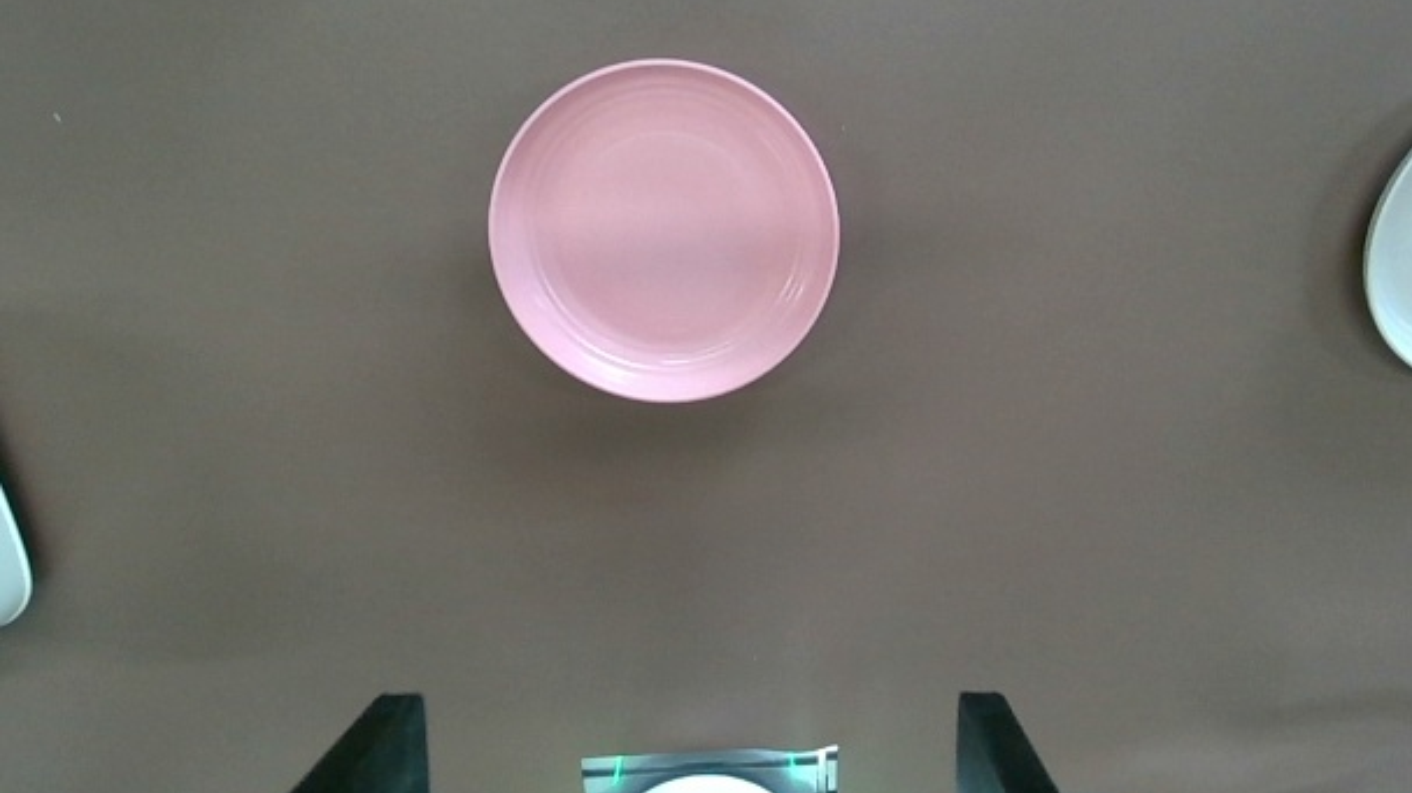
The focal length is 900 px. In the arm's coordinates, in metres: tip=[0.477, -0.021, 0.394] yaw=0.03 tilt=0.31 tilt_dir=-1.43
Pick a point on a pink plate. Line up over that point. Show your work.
Pink plate: at (664, 205)
Where the gripper would land: (707, 218)
Offset right in the image ≈ -0.025 m
Offset up in the image ≈ 0.009 m
Image right, in the arm's axes = (cos(yaw), sin(yaw)) = (cos(0.03), sin(0.03)) = (1.000, 0.030)
Image up, in the arm's axes = (-sin(yaw), cos(yaw)) = (-0.030, 1.000)
Move = offset right × image right + offset up × image up = -0.025 × (1.000, 0.030) + 0.009 × (-0.030, 1.000) = (-0.025, 0.008) m
Target = tip + move = (0.477, -0.021) + (-0.025, 0.008) = (0.452, -0.013) m
Distance to move = √((-0.025)² + 0.008²) = 0.026 m
Lined up to begin with (within 0.02 m)? 0.026 ≥ 0.02, so no
